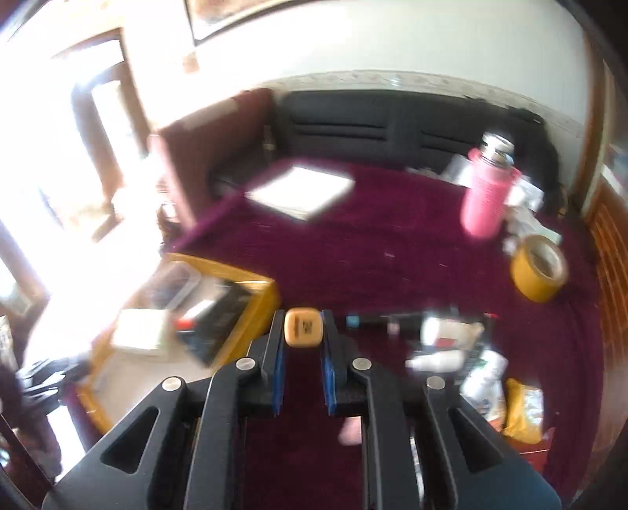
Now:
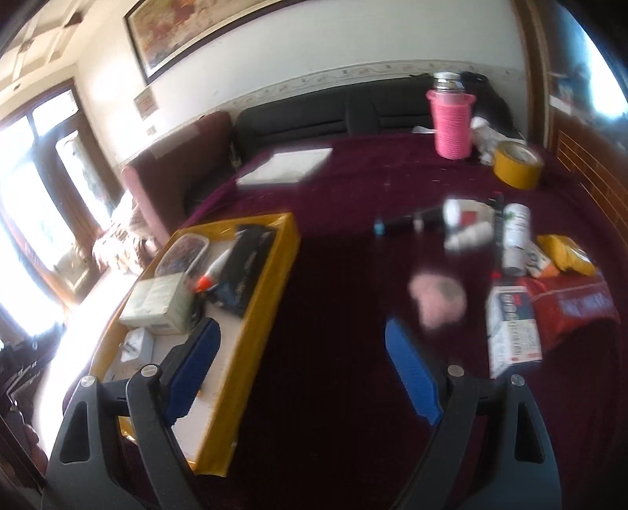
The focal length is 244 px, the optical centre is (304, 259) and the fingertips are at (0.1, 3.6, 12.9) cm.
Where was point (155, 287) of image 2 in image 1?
[139, 321]
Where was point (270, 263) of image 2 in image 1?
[243, 329]
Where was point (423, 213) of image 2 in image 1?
[402, 316]
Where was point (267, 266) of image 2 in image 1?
[239, 332]
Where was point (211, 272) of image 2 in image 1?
[190, 318]
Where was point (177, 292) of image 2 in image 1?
[158, 331]
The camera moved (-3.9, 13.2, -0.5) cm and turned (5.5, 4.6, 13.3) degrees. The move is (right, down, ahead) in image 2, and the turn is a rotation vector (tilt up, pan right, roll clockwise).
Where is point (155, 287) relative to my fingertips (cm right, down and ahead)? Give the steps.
Same point in image 1: (139, 321)
Lens distortion: too large to triangulate
Depth by eye ≈ 27.4 cm
Right of the camera ≈ -19.5 cm
Down from the camera ≈ 3.7 cm
From the fingertips = (right, down, depth) − fingertips = (-19.5, 3.7, 27.4) − (0.1, 3.6, 12.9) = (-19.6, 0.1, 14.5) cm
Would the fingertips close on that exact spot? no
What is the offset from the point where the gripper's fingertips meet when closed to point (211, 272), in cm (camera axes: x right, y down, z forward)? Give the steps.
Same point in image 1: (190, 318)
Lens distortion: too large to triangulate
Depth by eye ≈ 29.9 cm
Right of the camera ≈ -12.0 cm
Down from the camera ≈ 1.7 cm
From the fingertips = (right, down, depth) − fingertips = (-12.0, 1.7, 29.9) − (0.1, 3.6, 12.9) = (-12.1, -1.9, 17.0) cm
Would the fingertips close on that exact spot? no
